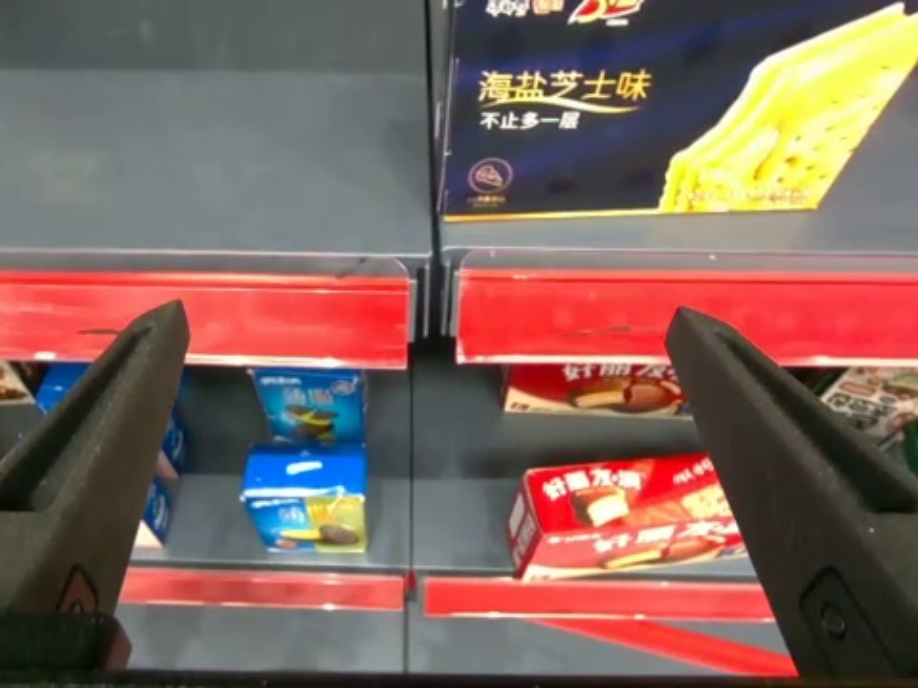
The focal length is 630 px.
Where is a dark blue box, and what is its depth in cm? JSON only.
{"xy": [677, 106], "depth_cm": 22.6}
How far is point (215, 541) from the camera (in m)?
0.61
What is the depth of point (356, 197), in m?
0.29
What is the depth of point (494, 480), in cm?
64.5
